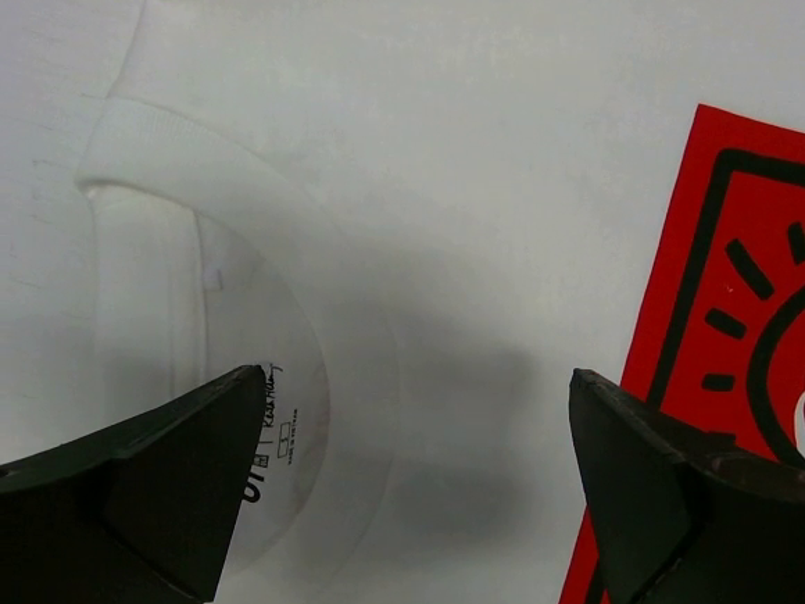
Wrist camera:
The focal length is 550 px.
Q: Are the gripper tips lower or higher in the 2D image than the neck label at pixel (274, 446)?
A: higher
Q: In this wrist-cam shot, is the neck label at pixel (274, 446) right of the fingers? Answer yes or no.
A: no
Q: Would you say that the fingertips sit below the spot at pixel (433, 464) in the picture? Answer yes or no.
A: no
